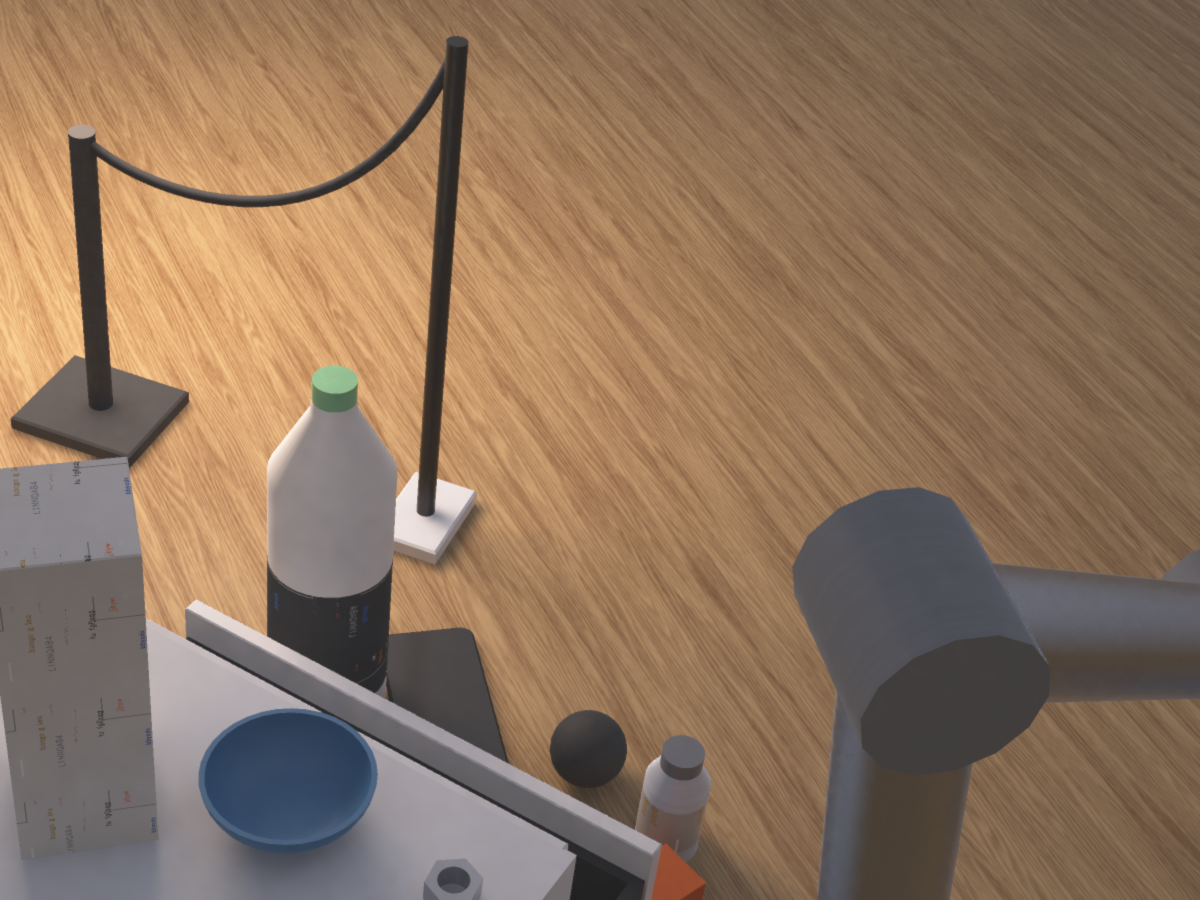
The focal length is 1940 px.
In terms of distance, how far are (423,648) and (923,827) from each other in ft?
2.66

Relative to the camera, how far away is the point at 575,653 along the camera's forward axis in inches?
60.43

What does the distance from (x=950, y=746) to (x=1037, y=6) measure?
200.7cm

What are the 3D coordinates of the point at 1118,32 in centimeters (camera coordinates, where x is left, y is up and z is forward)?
(-66.6, 53.6, 249.3)

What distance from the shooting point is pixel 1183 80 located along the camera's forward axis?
2409 mm

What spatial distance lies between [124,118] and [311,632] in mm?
917

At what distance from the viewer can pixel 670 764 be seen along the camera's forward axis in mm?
1330

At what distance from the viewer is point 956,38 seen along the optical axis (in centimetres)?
243.0

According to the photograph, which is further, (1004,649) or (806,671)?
(806,671)

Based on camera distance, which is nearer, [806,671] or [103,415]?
[806,671]

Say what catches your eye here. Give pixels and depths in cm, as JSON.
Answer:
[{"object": "nut", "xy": [453, 876], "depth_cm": 97.7}]

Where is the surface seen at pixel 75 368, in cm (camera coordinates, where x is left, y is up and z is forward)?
(46.4, 7.2, 171.7)

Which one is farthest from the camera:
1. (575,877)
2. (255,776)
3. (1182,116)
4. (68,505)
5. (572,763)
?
(1182,116)

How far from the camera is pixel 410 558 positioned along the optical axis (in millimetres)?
1598

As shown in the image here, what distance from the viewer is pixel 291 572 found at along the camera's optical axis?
1.33 metres

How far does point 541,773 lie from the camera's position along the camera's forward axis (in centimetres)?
143.6

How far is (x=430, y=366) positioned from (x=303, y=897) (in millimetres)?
624

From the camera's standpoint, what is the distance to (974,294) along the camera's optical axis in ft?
6.53
